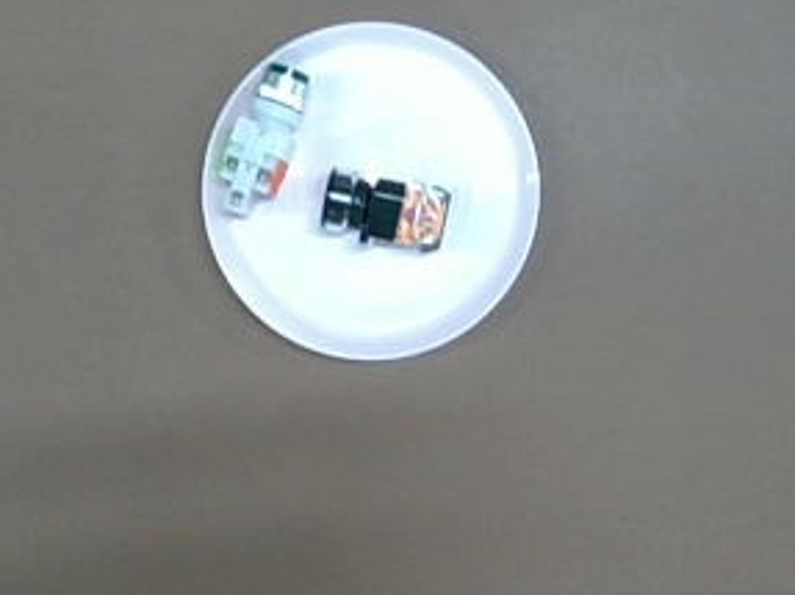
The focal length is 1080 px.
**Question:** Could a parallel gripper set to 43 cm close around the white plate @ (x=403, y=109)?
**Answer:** Yes

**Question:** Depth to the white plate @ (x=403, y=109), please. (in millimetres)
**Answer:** 601 mm

